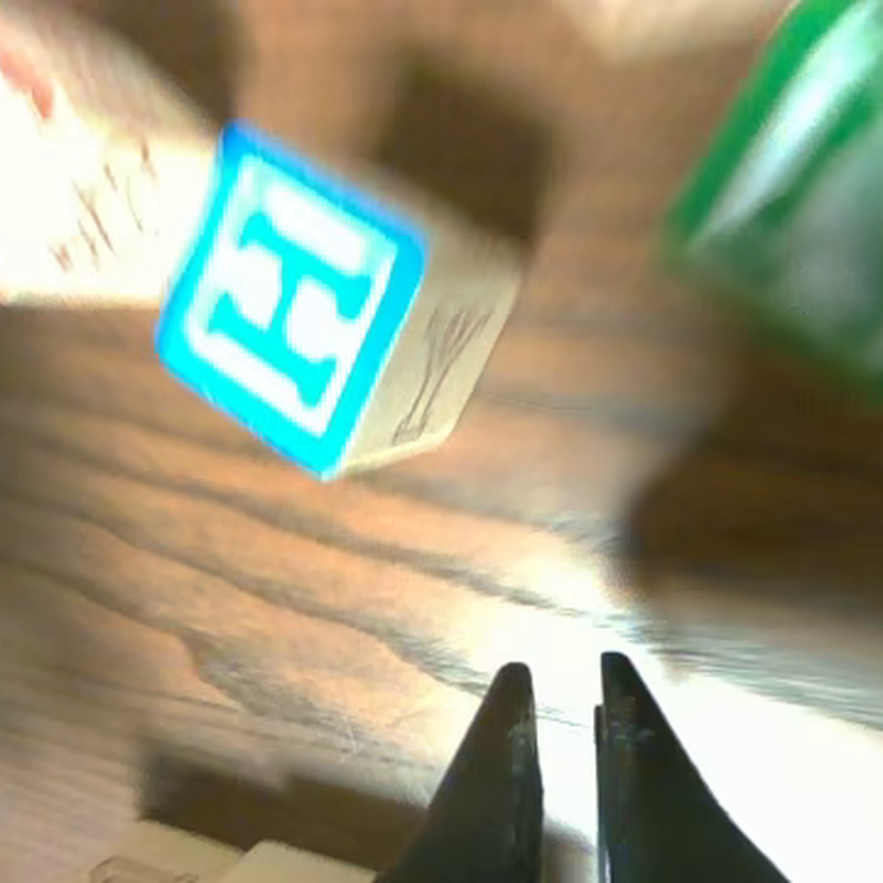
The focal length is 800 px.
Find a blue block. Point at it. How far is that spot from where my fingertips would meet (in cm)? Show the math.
Where the fingertips would meet: pixel (542, 730), depth ≈ 9.5 cm
Blue block: pixel (298, 283), depth ≈ 9.1 cm
Ahead = object depth − fingertip depth = 9.1 − 9.5 = -0.4 cm
Right of the fingertips ≈ -2.8 cm
Down from the fingertips ≈ -5.3 cm
Straight-line distance = √(ahead² + right² + down²) = √((-0.4)² + (-2.8)² + (-5.3)²) = 6.0 cm
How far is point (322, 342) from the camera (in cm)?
9.1
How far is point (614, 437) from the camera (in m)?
0.112
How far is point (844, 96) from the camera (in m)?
0.068
